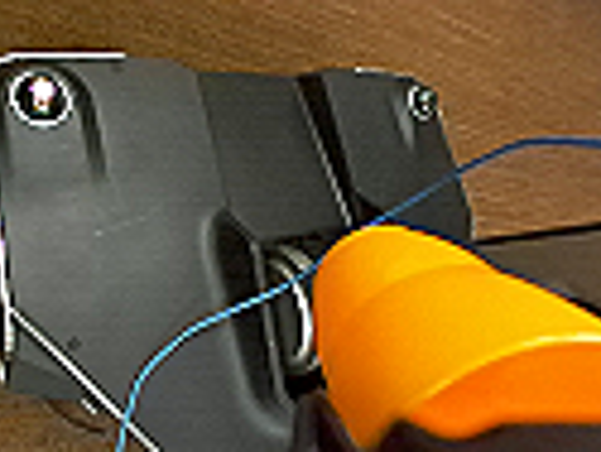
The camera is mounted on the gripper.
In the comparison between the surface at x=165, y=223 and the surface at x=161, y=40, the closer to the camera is the surface at x=165, y=223.
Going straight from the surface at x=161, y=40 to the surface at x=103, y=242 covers 14.3 inches.
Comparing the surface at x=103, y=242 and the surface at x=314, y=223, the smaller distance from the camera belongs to the surface at x=103, y=242.
